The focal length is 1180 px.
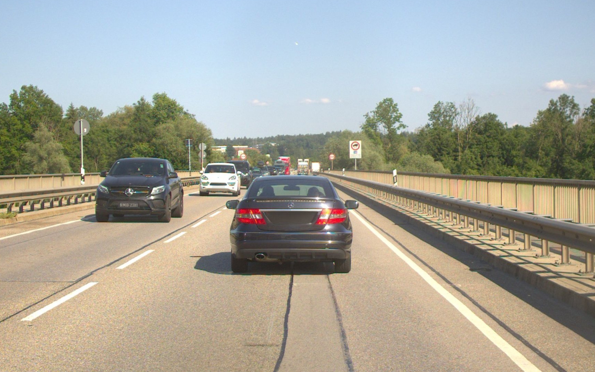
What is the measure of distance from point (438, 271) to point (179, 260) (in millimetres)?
4307

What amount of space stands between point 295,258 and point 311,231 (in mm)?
414

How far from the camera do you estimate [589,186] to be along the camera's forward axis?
1937cm

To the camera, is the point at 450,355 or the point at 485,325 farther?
the point at 485,325

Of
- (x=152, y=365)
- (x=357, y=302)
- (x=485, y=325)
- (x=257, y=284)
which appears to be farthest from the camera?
(x=257, y=284)

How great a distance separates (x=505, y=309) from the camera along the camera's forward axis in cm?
1282

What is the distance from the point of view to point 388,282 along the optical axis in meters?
15.5

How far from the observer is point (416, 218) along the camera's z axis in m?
32.9

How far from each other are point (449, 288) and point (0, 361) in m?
7.20

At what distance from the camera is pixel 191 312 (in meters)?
12.4

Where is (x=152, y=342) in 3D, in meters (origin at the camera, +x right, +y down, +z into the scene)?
(-1.25, 1.34, 10.21)

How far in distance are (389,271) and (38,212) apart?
17.4 meters

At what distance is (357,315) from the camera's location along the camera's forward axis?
1220cm

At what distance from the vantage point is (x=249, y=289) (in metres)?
15.2

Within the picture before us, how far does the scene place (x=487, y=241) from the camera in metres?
21.3

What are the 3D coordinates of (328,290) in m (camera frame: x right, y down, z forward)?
(0.39, 1.28, 14.70)

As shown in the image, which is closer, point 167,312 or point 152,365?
point 152,365

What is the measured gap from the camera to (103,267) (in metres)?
17.7

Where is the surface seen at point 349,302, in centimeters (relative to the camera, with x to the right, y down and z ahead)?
(59, 131, 1342)

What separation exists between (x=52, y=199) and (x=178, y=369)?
27.3 meters

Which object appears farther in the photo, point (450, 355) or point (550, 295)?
point (550, 295)

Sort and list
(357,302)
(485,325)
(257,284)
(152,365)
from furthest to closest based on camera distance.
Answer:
(257,284) > (357,302) > (485,325) > (152,365)

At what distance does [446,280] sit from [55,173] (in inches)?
1046
